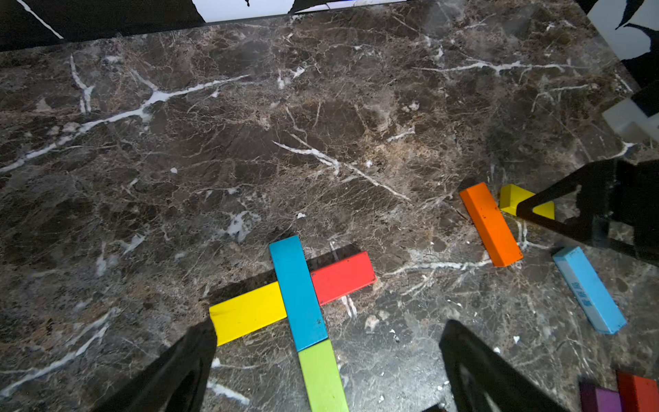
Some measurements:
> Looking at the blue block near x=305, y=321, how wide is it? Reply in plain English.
A gripper closing on the blue block near x=305, y=321 needs an opening of about 0.029 m.
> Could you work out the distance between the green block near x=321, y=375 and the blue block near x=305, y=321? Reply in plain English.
From the green block near x=321, y=375 to the blue block near x=305, y=321 it is 0.042 m.
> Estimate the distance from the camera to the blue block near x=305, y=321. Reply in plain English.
Seen from the camera, the blue block near x=305, y=321 lies at a depth of 0.203 m.
